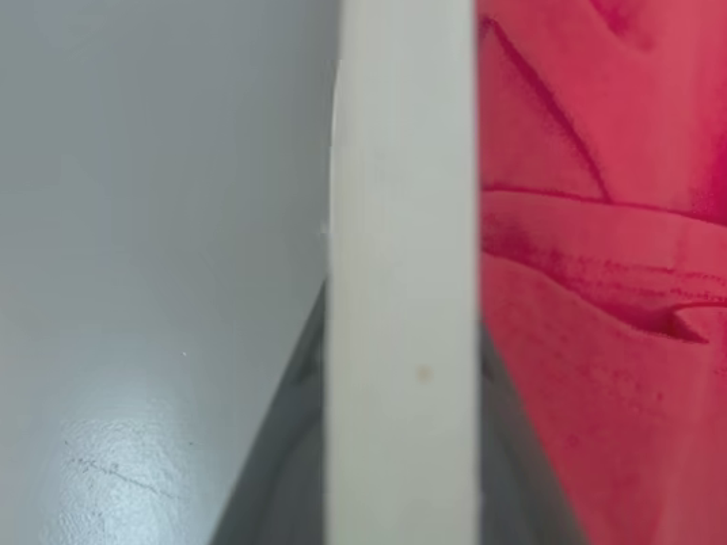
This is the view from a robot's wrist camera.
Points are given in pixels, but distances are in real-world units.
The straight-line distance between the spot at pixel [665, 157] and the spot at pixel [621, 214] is 2.2 centimeters.
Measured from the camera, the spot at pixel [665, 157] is 16.4 centimeters away.
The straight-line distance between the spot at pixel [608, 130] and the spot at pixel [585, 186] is 1.5 centimeters.
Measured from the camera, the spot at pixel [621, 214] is 15.9 centimeters away.
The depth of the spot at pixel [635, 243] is 15.9 centimeters.
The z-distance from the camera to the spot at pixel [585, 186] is 16.0 centimeters.
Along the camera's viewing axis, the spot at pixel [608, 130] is 15.8 centimeters out.
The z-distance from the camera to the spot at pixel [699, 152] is 17.2 centimeters.
